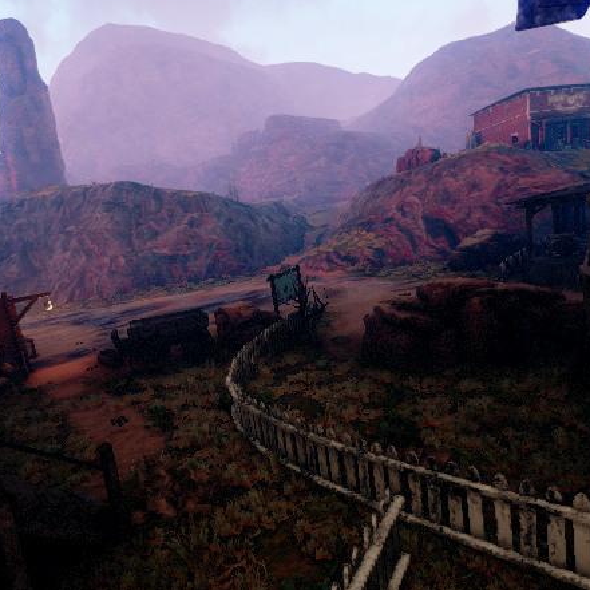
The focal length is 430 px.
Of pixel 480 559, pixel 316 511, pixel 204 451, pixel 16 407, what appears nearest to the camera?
pixel 480 559

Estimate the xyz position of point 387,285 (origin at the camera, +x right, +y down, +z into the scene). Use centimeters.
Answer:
(519, -54, 2540)

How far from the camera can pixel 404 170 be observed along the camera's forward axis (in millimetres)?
46708

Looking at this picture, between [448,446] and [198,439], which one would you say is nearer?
[448,446]

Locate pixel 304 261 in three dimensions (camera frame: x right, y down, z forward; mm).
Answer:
(655, -2928, 37739)

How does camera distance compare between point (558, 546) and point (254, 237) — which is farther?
point (254, 237)

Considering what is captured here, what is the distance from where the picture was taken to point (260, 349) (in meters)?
14.2

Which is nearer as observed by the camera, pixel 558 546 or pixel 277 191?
pixel 558 546

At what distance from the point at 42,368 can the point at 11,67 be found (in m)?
70.3

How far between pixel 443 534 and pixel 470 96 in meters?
91.9

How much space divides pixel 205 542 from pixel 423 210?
115 ft

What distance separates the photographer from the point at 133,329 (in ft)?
44.8

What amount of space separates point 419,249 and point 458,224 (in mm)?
3663

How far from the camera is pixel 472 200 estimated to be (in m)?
35.5

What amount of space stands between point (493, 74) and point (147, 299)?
78671 millimetres

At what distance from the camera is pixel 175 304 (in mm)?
30065

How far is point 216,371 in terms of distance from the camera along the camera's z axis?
13.0 meters

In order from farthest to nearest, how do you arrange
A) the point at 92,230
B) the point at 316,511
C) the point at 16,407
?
the point at 92,230 > the point at 16,407 > the point at 316,511

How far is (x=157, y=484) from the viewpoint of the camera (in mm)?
6484

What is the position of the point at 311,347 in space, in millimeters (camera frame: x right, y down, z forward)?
(478, 1756, 14540)

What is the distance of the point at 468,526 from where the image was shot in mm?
5675

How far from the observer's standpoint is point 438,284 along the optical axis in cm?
1172

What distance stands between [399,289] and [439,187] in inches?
709
